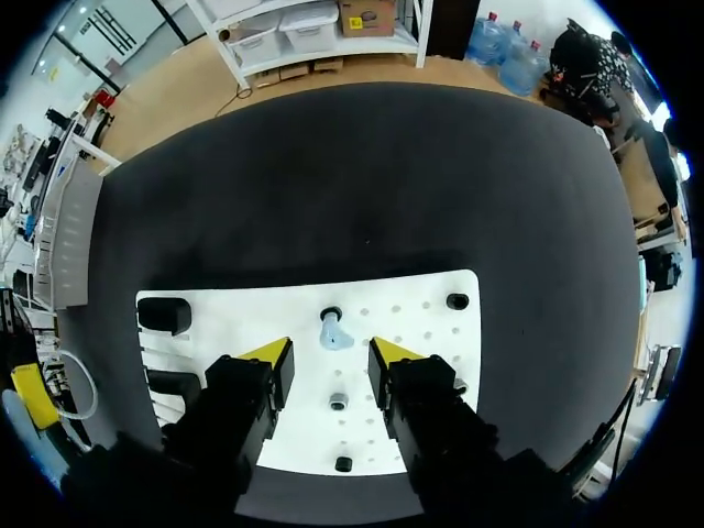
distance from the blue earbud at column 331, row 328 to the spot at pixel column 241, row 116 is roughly 21.9 cm
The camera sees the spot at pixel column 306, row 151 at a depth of 17.5 cm.
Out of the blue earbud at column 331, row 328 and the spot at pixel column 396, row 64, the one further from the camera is the spot at pixel column 396, row 64.
